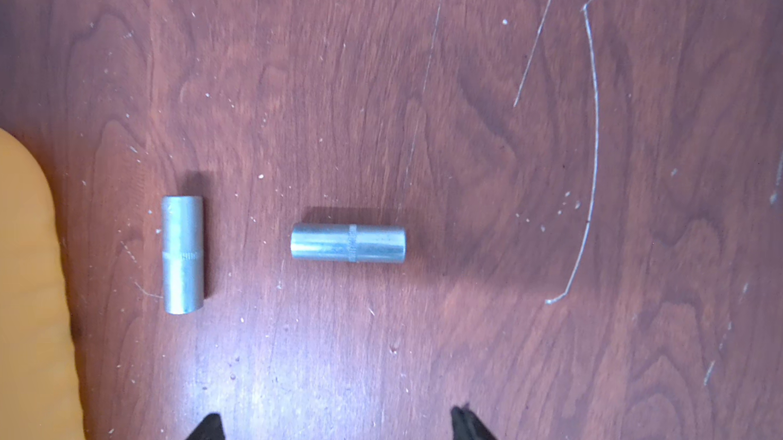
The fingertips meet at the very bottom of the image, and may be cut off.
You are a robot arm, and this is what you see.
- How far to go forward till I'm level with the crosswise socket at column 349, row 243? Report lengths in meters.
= 0.066
